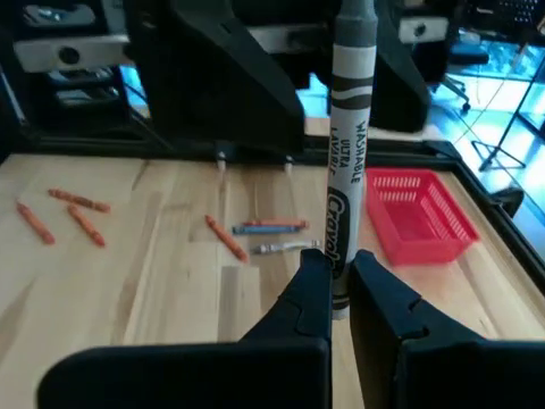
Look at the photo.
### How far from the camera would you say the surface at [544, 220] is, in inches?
roughly 78.0 in

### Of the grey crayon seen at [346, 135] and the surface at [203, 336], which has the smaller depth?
the grey crayon seen at [346, 135]

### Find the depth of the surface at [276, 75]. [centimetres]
roughly 9.4 cm

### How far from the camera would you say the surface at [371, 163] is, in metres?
roughly 0.634 m

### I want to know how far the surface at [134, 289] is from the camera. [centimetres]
roughly 41.3 cm

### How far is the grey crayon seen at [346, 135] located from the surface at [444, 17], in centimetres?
roughly 11.8 cm

